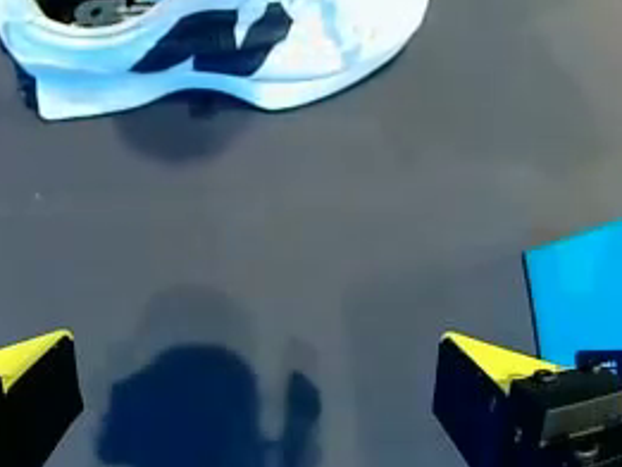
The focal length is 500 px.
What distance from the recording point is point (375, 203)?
0.34 meters

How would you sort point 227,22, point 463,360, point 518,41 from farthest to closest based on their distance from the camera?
1. point 518,41
2. point 227,22
3. point 463,360

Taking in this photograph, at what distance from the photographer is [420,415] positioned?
321mm

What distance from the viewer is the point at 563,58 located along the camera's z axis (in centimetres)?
40.6

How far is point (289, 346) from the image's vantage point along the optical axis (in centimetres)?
31.1

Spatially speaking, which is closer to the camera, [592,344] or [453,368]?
[453,368]

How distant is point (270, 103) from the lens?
1.069 feet

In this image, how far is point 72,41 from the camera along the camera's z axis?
23.4 centimetres

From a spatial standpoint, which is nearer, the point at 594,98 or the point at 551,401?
the point at 551,401

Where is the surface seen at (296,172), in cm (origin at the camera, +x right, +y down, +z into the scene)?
(-0.9, -4.0, 33.1)

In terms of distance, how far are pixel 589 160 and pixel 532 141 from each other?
0.07m

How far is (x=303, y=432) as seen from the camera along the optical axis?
0.30m

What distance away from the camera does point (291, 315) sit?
0.31 m

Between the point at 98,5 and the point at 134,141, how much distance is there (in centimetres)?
9.4

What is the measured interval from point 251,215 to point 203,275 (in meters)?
0.05

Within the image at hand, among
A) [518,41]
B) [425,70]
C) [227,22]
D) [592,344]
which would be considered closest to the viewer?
[227,22]

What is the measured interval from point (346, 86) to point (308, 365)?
0.20 meters

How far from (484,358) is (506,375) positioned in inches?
0.41

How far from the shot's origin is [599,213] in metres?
0.38

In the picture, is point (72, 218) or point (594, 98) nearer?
point (72, 218)

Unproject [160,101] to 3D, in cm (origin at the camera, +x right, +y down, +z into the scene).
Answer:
(-10.1, -8.8, 31.9)

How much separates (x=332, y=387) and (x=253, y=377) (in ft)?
0.17

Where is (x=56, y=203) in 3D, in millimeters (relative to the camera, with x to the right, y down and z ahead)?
(-163, -16, 293)
